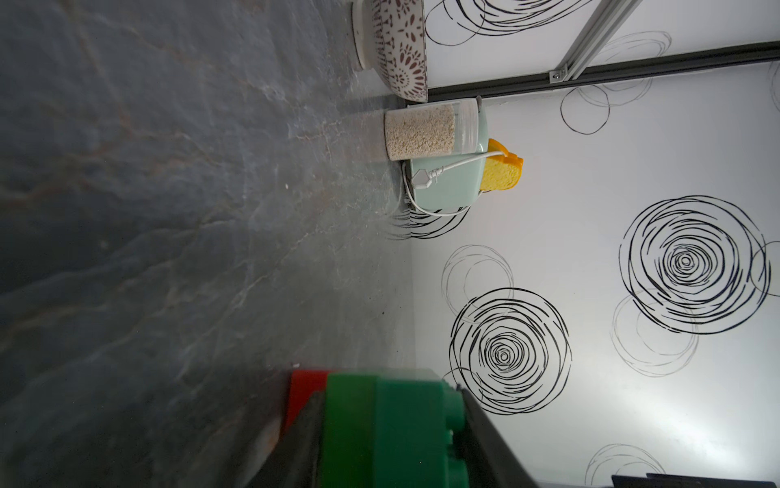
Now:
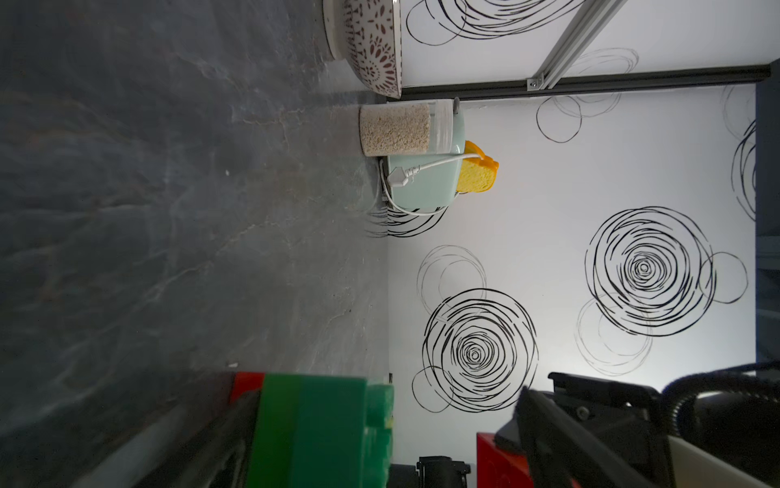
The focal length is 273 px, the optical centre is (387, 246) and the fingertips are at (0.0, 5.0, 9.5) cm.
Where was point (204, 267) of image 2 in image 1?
[273, 274]
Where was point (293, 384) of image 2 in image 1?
[367, 385]
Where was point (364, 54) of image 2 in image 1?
[394, 62]
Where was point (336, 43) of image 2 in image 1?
[364, 54]
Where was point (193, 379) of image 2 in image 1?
[268, 378]
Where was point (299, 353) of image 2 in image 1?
[345, 354]
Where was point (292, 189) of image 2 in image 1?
[334, 197]
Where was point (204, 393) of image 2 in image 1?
[275, 390]
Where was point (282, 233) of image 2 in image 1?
[328, 239]
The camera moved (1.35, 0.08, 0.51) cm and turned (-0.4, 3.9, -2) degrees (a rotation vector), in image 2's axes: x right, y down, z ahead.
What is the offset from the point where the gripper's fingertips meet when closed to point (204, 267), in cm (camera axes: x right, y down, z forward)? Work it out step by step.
Match in image 1: (273, 274)
Lens distortion: small
Corrected for the turn = (273, 274) rotated by (0.4, -3.9, 2) degrees = (250, 268)
Shift in x = 250 - 204 = 46 px
Pixels from centre = 250 - 387 = -137 px
Depth = (focal length * move right - pixels from centre * move ahead) / shift = (273 * 1.35 - (-137) * 0.51) / 46 = (368.55 - (-69.87)) / 46 = 438.42 / 46 = 9.5 cm
Right of the camera = (x - centre x) * depth / focal length = (204 - 387) * 9.5 / 273 = -6.4 cm
Down from the camera = (y - centre y) * depth / focal length = (267 - 246) * 9.5 / 273 = 0.7 cm
Offset = (right, down, depth) - fingertips = (-6.4, 0.7, 9.5) - (0.0, 5.0, 9.5) = (-6.4, -4.3, 0.0) cm
Between the fingers? no
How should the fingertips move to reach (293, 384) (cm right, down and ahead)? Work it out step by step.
Match in image 1: (367, 385)
Lens distortion: small
Corrected for the turn = (367, 385) rotated by (0.4, -3.9, 2) degrees = (343, 383)
Shift in x = 343 - 293 = 50 px
Pixels from centre = 343 - 387 = -44 px
Depth = (focal length * move right - pixels from centre * move ahead) / shift = (273 * 1.35 - (-44) * 0.51) / 50 = (368.55 - (-22.44)) / 50 = 390.99 / 50 = 7.8 cm
Right of the camera: about -2.7 cm
Down from the camera: about 3.7 cm
Offset = (right, down, depth) - fingertips = (-2.7, 3.7, 7.8) - (0.0, 5.0, 9.5) = (-2.7, -1.3, -1.7) cm
Between the fingers? no
